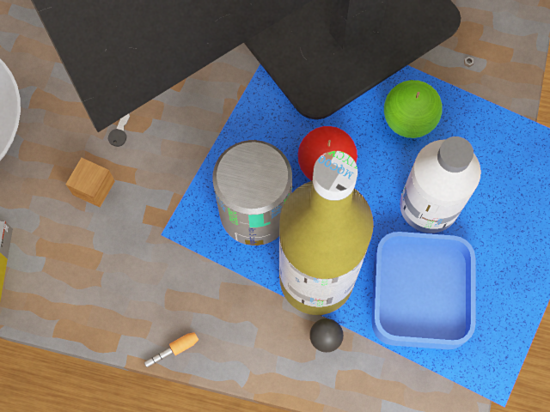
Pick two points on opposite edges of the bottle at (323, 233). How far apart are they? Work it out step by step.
True size ≈ 7.3 cm
Endpoints: (279, 233), (371, 233)
Size in pixels = 371 - 279 = 92 px
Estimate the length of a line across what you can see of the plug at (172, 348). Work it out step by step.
True size ≈ 5.6 cm
Endpoints: (145, 364), (196, 335)
Size in pixels = √((196 - 145)² + (364 - 335)²) = 59 px
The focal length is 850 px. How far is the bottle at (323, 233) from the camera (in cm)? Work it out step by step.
Depth = focal length · true size / size in pixels = 850 · 7.3 / 92 = 67.4 cm
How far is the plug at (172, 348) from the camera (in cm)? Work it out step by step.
Depth = focal length · true size / size in pixels = 850 · 5.6 / 59 = 80.7 cm
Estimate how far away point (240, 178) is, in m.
0.785
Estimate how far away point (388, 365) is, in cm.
83.9
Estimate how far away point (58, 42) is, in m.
0.656
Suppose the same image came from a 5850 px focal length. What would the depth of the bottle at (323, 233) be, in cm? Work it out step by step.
Depth = focal length · true size / size in pixels = 5850 · 7.3 / 92 = 464.2 cm
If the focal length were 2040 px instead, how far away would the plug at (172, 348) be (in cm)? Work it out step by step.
Depth = focal length · true size / size in pixels = 2040 · 5.6 / 59 = 193.6 cm
